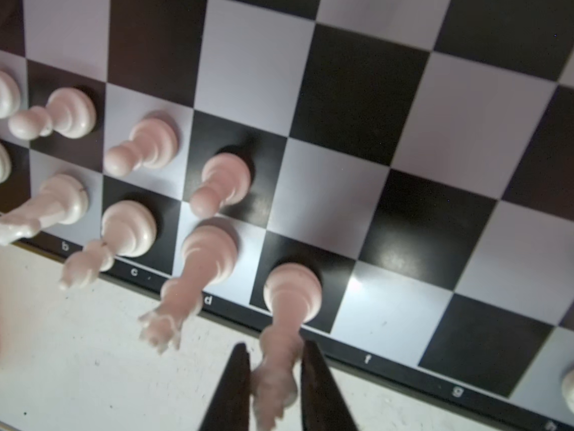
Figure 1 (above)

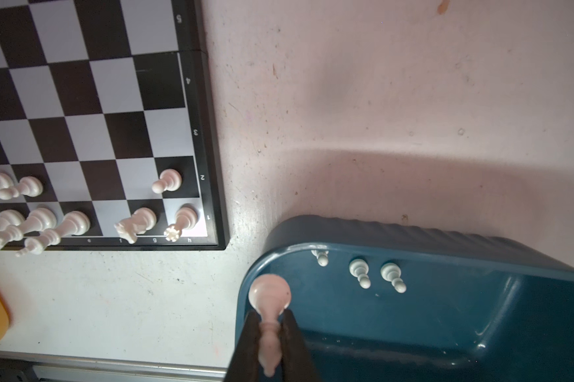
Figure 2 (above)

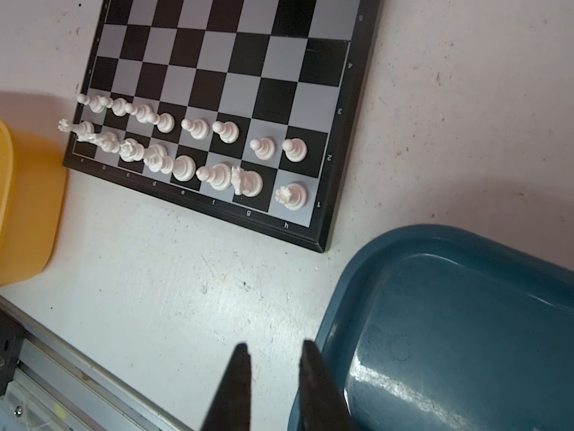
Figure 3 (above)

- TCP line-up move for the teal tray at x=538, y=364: 16 cm right, 9 cm down.
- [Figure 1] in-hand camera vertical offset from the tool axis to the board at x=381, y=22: 8 cm up.
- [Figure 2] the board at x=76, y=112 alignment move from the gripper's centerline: 14 cm left, 7 cm up.
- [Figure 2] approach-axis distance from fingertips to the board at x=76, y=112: 11 cm.
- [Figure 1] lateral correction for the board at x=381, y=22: Right.
